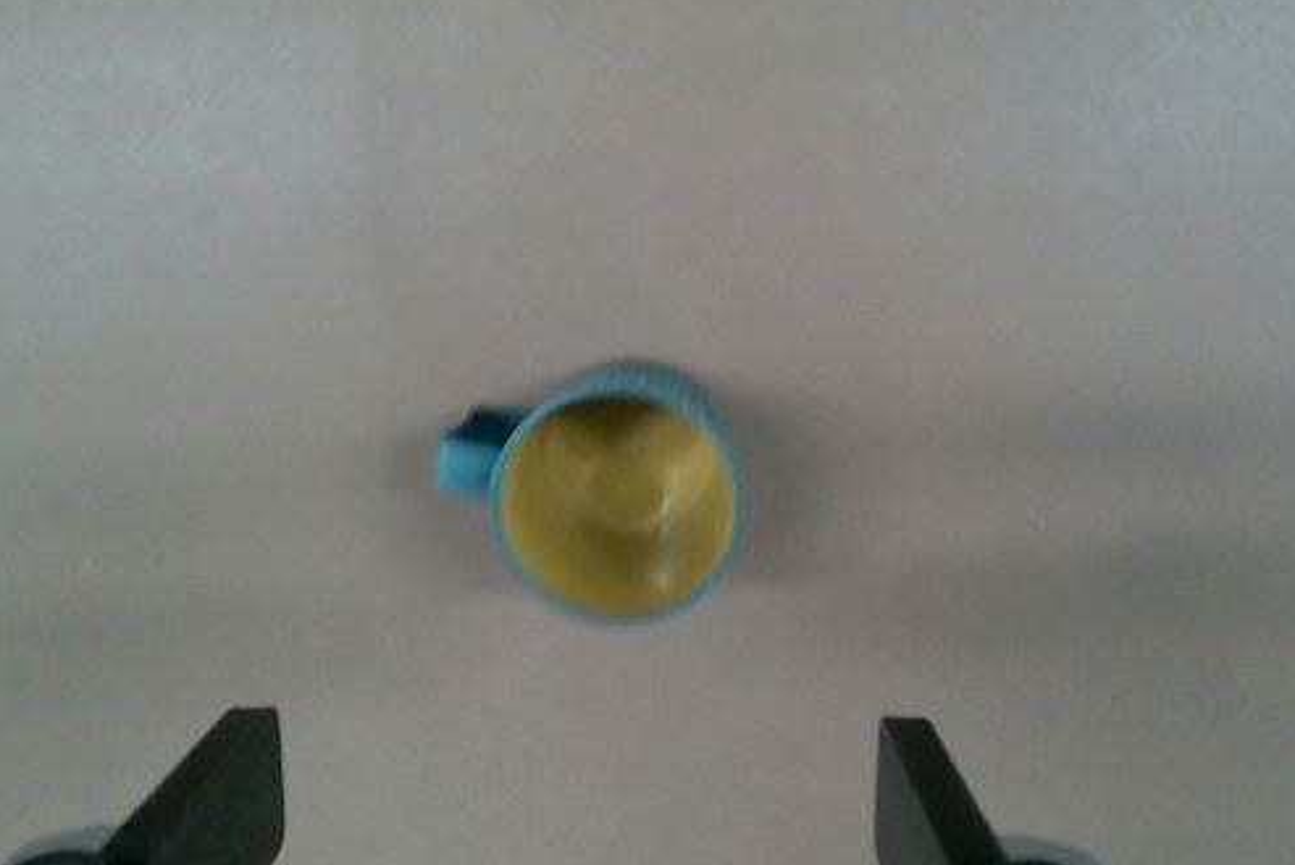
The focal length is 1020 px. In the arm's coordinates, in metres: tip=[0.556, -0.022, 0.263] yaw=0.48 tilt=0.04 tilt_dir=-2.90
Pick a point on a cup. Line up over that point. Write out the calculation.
Cup: at (610, 482)
Where the gripper would land: (645, 443)
Gap right in the image ≈ -0.015 m
Gap up in the image ≈ -0.016 m
Image right, in the arm's axes = (cos(yaw), sin(yaw)) = (cos(0.48), sin(0.48)) = (0.887, 0.462)
Image up, in the arm's axes = (-sin(yaw), cos(yaw)) = (-0.462, 0.887)
Move = gap right * image right + gap up * image up = -0.015 * (0.887, 0.462) + (-0.016) * (-0.462, 0.887) = (-0.006, -0.021) m
Goal = tip + move = (0.556, -0.022) + (-0.006, -0.021) = (0.550, -0.043) m
Distance to move = sqrt((-0.006)^2 + (-0.021)^2) = 0.022 m
Lined up to begin with (within 0.02 m)? 0.022 >= 0.02, so no
